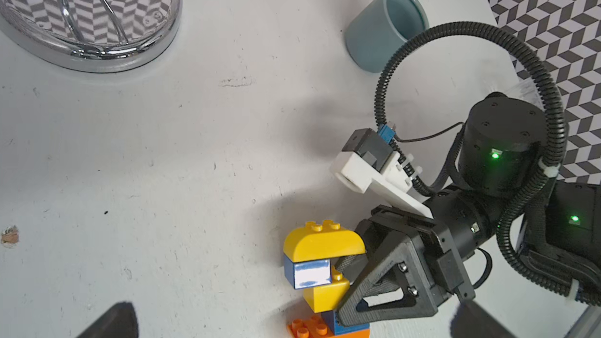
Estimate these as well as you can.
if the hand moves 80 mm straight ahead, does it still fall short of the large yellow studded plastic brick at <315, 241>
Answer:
Yes.
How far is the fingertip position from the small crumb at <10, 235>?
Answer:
214 mm.
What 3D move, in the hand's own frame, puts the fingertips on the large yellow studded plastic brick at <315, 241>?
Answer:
34 mm right, 111 mm down, 131 mm forward.
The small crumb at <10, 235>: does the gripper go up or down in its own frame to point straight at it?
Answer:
Down.
